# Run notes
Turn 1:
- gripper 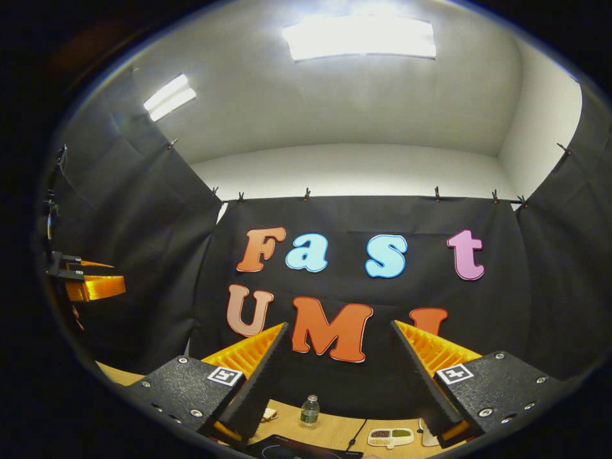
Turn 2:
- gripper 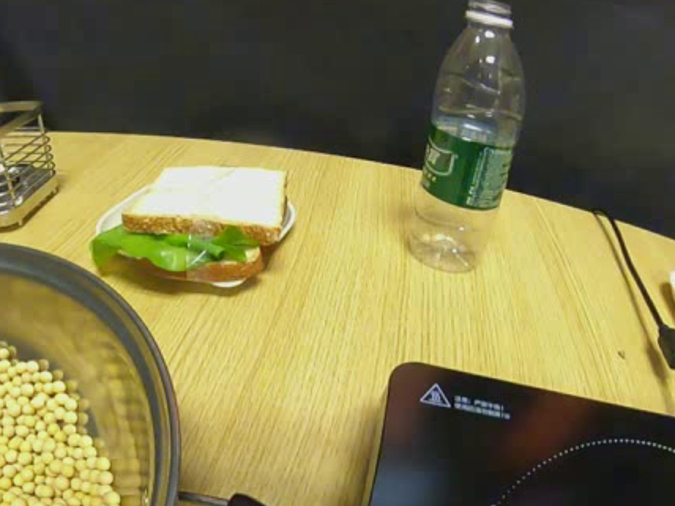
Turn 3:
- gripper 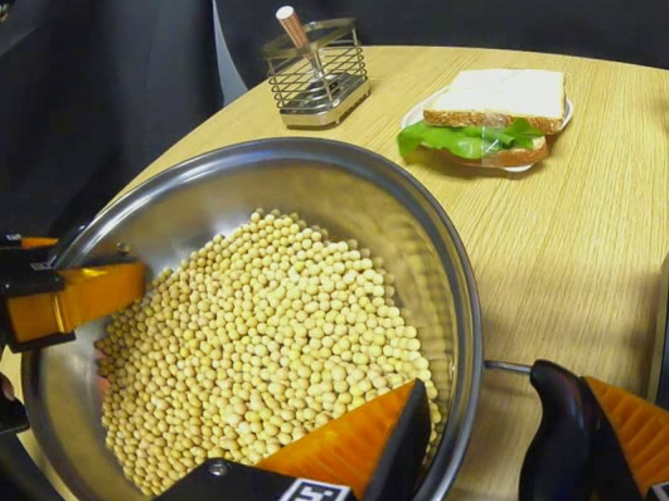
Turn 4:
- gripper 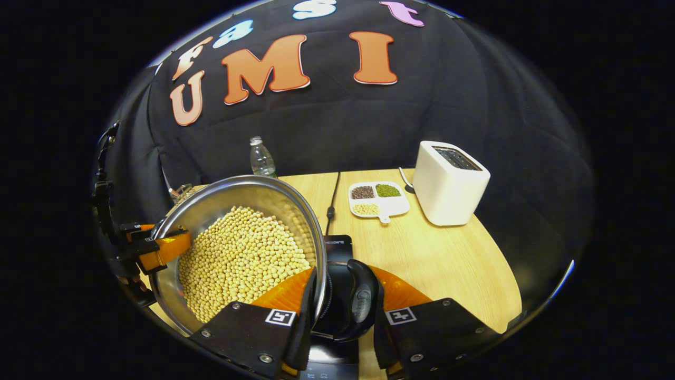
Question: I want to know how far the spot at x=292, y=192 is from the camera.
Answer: 6.9 inches

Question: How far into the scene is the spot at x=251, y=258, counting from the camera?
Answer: 7.4 inches

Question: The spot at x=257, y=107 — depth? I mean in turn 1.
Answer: 65.1 inches

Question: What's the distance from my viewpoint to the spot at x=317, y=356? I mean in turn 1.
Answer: 25.3 inches

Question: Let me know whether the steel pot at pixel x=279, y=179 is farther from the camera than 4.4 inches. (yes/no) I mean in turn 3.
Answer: Yes

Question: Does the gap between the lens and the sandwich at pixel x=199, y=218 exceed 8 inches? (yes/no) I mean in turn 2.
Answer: Yes

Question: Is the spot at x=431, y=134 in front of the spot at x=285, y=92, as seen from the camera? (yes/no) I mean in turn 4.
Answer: No

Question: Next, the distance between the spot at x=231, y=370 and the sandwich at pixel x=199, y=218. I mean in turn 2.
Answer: 5.3 inches

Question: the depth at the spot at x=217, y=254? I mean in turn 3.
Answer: 10.9 inches

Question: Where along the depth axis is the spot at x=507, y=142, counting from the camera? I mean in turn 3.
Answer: 10.8 inches

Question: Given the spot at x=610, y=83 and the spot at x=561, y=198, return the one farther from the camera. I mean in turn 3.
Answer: The spot at x=610, y=83

